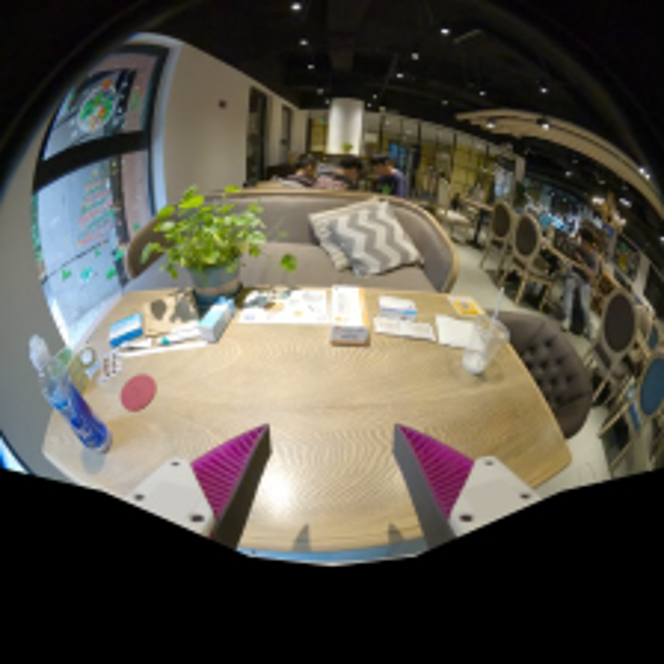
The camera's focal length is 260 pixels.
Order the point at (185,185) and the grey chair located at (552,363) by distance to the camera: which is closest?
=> the grey chair located at (552,363)
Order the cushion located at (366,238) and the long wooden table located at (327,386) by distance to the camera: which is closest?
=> the long wooden table
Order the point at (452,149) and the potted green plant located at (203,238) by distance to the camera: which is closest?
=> the potted green plant located at (203,238)
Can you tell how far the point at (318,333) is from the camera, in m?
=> 0.569 metres
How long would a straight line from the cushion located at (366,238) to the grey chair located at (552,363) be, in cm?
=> 104.9 centimetres
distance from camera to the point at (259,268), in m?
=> 1.253 metres
